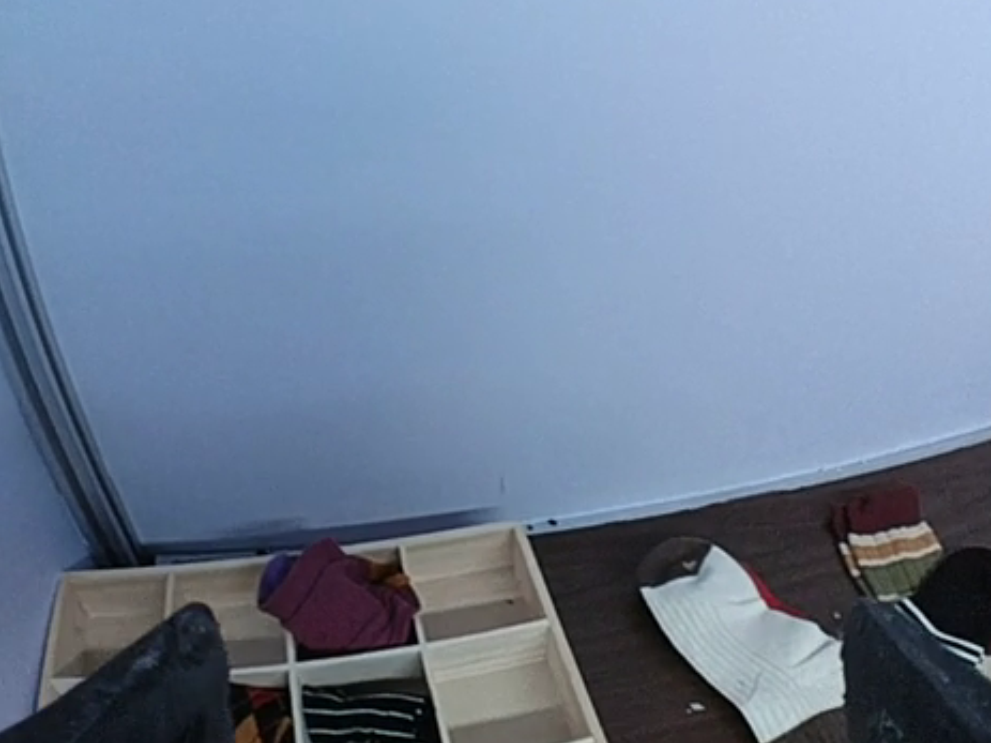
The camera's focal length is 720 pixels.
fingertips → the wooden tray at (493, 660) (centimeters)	37.9
